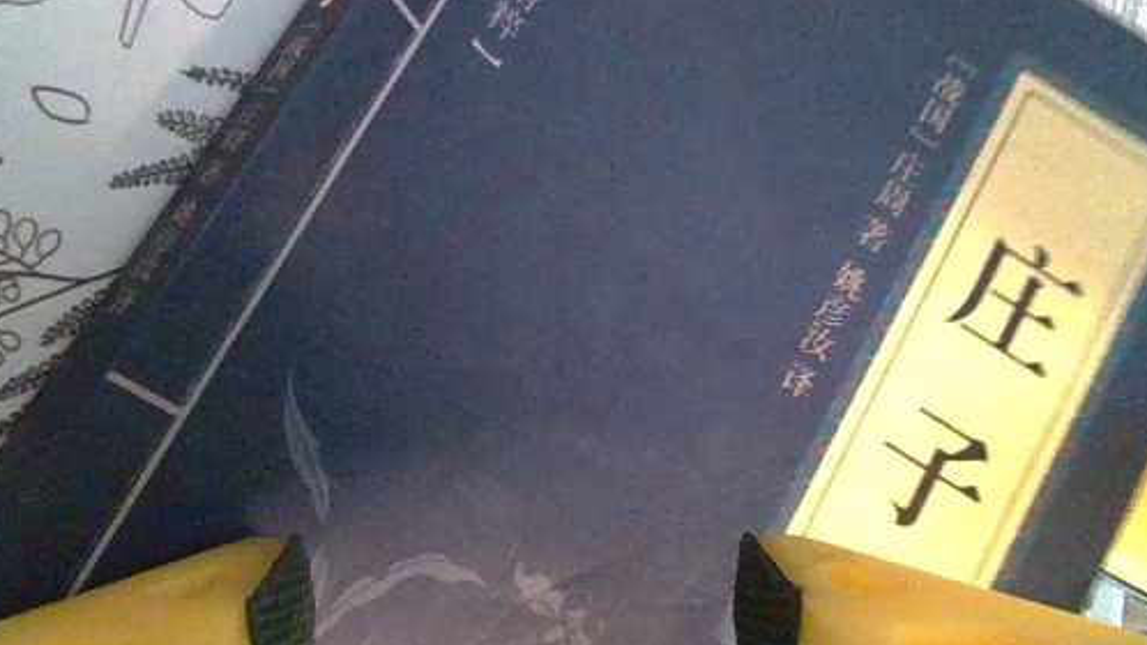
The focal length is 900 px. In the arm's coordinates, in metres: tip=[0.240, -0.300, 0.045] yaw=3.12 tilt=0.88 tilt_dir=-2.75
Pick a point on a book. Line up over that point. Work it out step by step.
Book: at (687, 203)
Where the gripper would land: (456, 549)
Error right in the image ≈ 0.035 m
Error up in the image ≈ 0.037 m
Image right, in the arm's axes = (cos(yaw), sin(yaw)) = (cos(3.12), sin(3.12)) = (-1.000, 0.022)
Image up, in the arm's axes = (-sin(yaw), cos(yaw)) = (-0.022, -1.000)
Move = error right × image right + error up × image up = 0.035 × (-1.000, 0.022) + 0.037 × (-0.022, -1.000) = (-0.036, -0.036) m
Target = tip + move = (0.240, -0.300) + (-0.036, -0.036) = (0.204, -0.336) m
Distance to move = √((-0.036)² + (-0.036)²) = 0.051 m
Lined up to begin with (within 0.02 m)? 0.051 ≥ 0.02, so no
